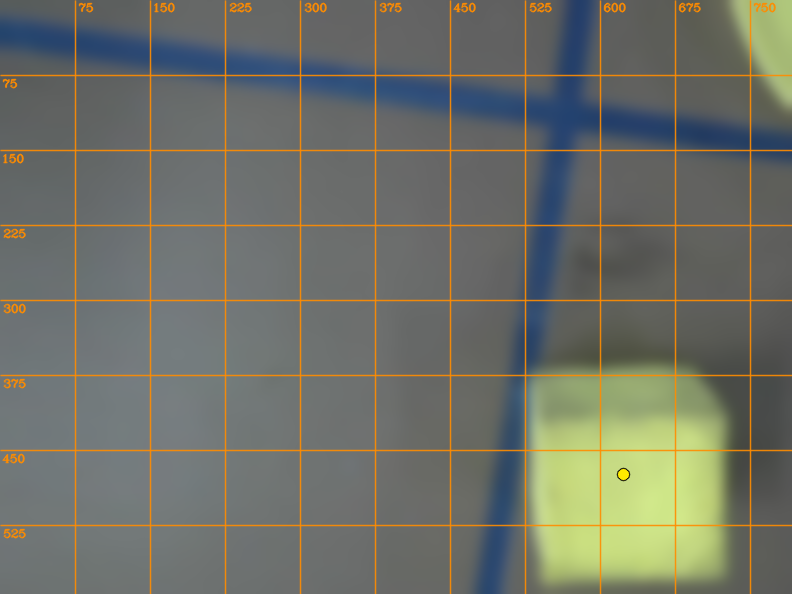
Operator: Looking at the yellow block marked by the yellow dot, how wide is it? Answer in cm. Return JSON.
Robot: {"answer_cm": 6.3}
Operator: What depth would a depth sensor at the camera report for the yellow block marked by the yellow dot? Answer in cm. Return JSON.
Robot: {"answer_cm": 31.7}
